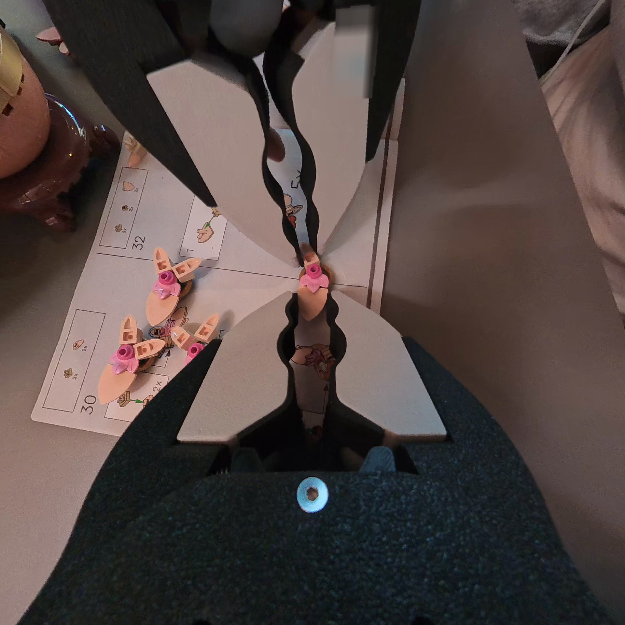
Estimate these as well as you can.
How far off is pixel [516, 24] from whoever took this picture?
18.3 cm

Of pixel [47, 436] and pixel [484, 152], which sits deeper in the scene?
pixel [484, 152]

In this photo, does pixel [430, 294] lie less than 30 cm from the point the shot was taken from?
yes

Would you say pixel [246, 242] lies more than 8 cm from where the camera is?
yes

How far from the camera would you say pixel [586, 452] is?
12.8 cm

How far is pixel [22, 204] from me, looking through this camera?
14.4 cm

